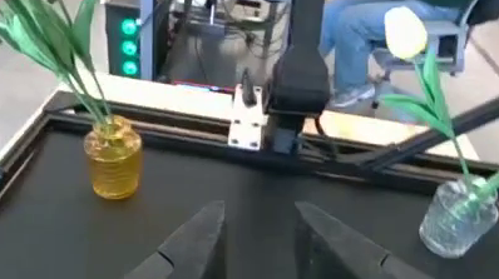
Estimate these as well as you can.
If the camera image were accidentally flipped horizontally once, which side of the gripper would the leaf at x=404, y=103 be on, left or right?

Left.

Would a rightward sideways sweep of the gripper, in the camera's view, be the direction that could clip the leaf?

Yes.

